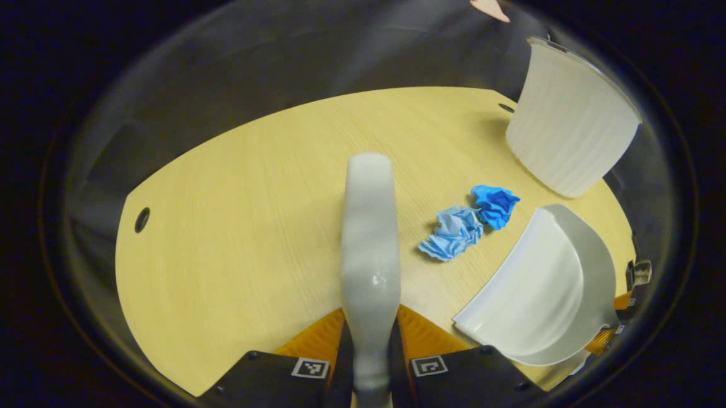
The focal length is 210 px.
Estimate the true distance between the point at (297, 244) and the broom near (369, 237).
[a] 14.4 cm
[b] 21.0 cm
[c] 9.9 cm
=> c
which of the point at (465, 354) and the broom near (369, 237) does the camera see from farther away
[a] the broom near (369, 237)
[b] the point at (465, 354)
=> a
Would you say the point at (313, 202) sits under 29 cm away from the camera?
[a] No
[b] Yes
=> b
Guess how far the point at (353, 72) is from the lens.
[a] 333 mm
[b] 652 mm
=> a
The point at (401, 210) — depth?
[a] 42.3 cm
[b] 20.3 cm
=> b
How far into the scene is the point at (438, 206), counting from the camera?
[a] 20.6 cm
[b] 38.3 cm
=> a
